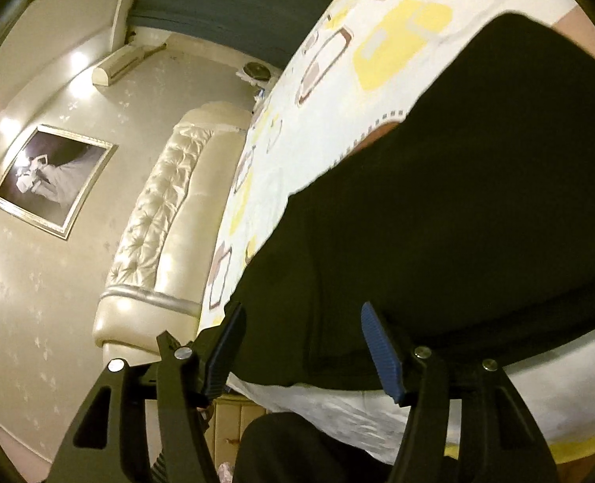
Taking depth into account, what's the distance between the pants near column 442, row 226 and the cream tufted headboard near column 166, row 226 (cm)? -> 135.2
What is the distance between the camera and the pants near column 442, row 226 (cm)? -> 10.6
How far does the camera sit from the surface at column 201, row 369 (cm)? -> 6.7
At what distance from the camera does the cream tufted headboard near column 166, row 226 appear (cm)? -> 119.9
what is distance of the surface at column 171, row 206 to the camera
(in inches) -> 49.7
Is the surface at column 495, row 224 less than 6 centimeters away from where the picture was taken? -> No.
